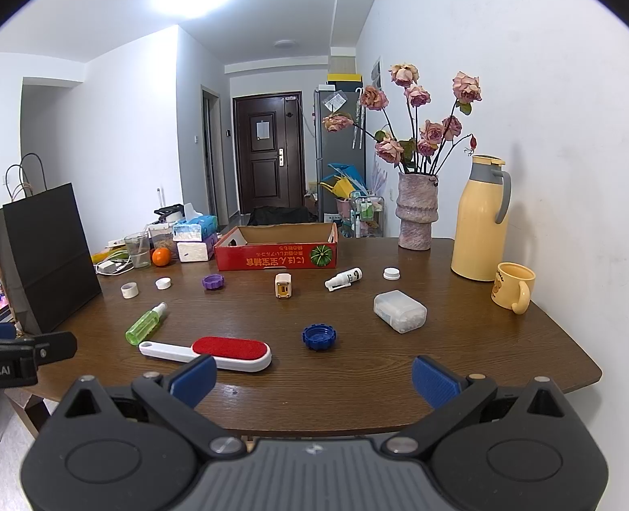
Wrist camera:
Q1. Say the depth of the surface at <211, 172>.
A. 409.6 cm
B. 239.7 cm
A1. A. 409.6 cm

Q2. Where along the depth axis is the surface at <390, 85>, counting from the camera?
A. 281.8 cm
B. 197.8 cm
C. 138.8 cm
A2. B. 197.8 cm

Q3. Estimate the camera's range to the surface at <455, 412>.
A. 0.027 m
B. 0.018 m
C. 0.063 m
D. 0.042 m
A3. C. 0.063 m

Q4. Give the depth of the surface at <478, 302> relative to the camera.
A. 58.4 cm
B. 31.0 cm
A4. A. 58.4 cm

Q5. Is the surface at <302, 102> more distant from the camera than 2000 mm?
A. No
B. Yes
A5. B. Yes

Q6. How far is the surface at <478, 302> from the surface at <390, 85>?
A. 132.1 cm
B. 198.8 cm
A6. B. 198.8 cm

